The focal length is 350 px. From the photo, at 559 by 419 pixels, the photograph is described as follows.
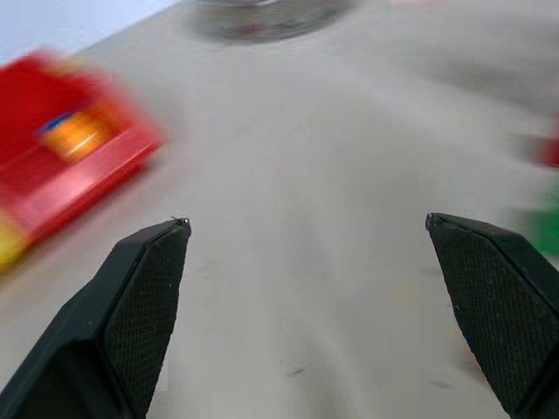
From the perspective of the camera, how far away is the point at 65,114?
28.6 centimetres

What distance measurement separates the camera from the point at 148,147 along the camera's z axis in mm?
263

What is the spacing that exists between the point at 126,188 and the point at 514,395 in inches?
11.33

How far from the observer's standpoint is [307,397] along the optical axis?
0.534ft

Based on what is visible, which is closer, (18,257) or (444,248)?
(444,248)

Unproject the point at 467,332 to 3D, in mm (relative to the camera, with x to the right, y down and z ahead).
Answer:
(45, 29, 82)

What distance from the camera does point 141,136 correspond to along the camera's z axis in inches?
10.40

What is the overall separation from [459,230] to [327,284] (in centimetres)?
12.2

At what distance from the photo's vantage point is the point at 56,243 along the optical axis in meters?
0.26

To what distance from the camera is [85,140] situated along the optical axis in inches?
10.97

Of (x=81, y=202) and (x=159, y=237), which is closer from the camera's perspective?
(x=159, y=237)

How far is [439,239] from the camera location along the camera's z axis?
9.7cm

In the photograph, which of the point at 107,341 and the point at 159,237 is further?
the point at 159,237

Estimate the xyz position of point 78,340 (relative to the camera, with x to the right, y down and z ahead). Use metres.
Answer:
(-0.032, 0.021, 0.055)

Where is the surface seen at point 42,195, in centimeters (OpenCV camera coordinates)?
(-16.4, -1.0, 23.5)

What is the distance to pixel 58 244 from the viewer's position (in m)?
0.26

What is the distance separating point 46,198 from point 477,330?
26.2 centimetres

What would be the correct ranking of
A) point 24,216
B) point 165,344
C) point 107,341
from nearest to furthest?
point 107,341
point 165,344
point 24,216

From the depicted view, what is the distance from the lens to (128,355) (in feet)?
0.21

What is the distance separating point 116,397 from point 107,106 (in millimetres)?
261

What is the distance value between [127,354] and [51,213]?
0.22m

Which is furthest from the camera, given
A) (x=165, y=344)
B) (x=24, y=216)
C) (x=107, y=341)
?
(x=24, y=216)
